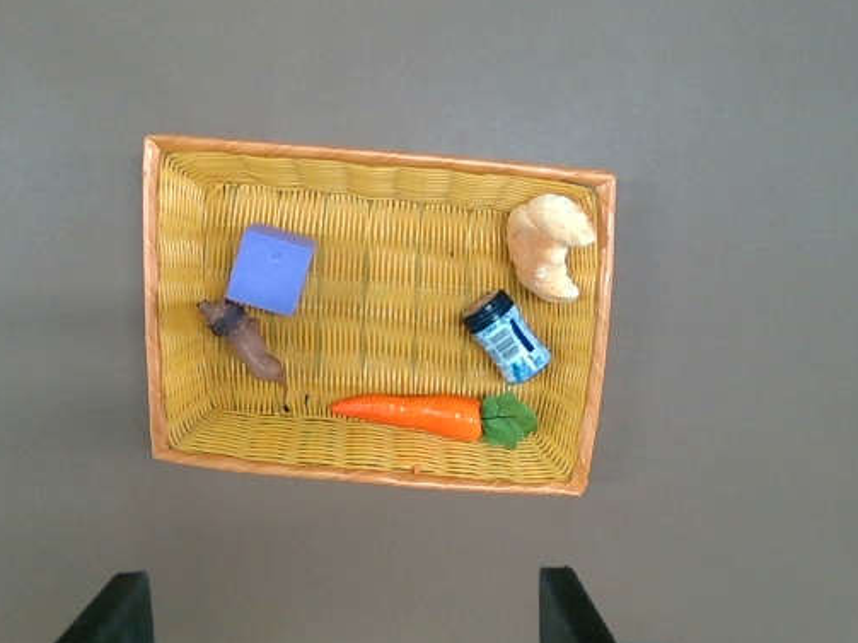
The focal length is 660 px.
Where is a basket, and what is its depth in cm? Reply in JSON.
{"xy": [408, 225], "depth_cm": 61.1}
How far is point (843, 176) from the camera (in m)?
0.602
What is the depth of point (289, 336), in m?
0.631
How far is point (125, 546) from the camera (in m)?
0.674
